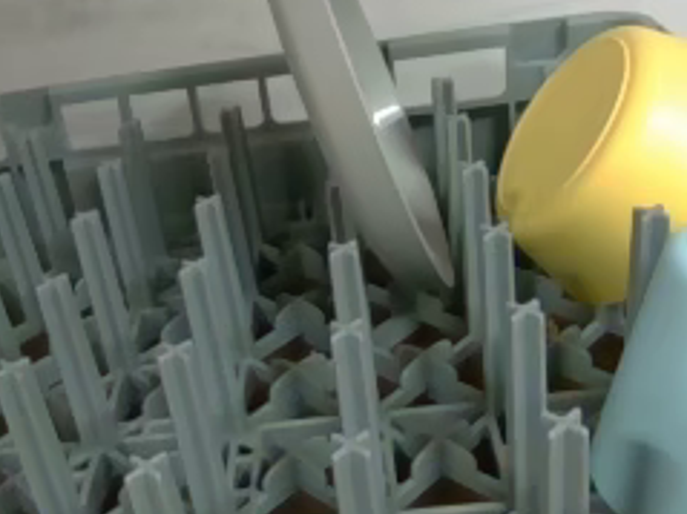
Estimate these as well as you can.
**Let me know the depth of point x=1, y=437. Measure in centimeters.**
Around 39.9 centimeters.

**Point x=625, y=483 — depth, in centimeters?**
Around 29.3 centimeters.

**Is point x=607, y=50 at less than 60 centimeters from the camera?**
Yes.

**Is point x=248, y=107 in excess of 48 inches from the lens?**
No.

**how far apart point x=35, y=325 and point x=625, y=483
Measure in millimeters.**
Around 299 millimeters.

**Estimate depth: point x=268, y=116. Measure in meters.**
Around 0.540 meters.

